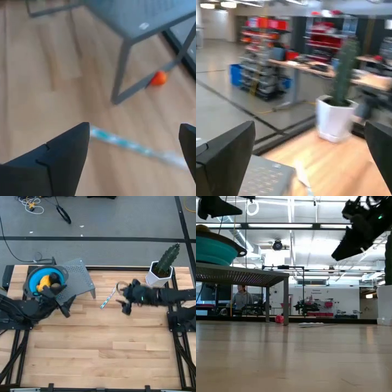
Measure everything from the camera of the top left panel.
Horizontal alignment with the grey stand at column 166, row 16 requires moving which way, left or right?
Right

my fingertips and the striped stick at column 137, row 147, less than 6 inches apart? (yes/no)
No

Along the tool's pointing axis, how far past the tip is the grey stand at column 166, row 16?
18.3 centimetres

